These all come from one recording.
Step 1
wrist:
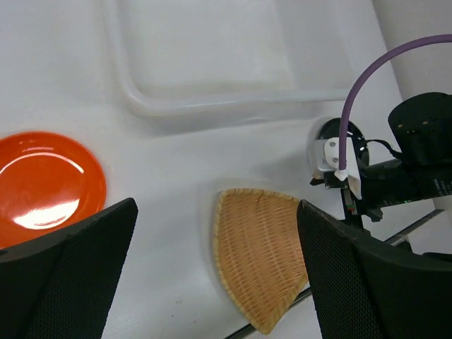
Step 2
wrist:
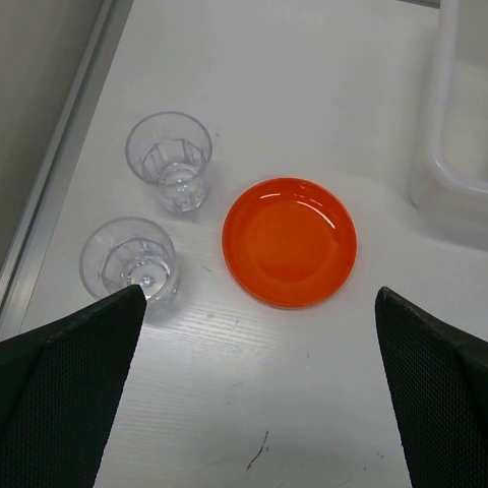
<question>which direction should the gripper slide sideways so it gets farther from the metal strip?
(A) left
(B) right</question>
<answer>B</answer>
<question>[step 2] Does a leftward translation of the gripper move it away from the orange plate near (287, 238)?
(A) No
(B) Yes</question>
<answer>B</answer>
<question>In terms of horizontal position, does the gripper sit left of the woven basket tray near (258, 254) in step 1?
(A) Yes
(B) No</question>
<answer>A</answer>
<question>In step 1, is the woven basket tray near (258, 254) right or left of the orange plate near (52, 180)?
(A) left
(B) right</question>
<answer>B</answer>
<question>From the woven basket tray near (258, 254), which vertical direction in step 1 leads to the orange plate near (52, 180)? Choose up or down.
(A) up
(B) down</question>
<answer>A</answer>
